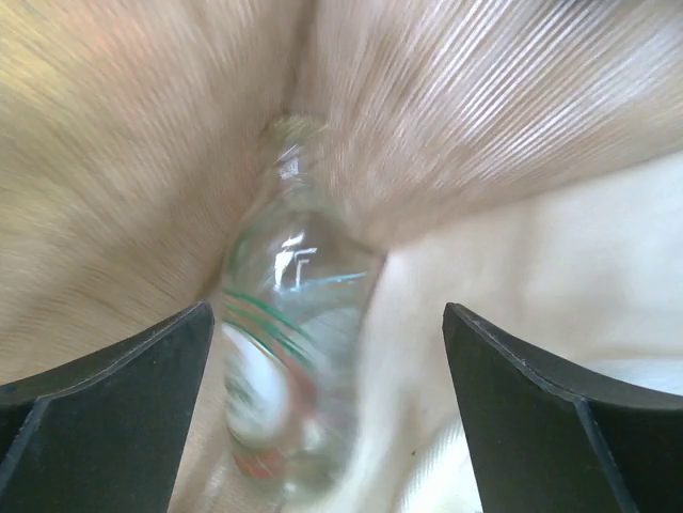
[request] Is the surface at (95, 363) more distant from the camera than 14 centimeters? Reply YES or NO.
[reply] NO
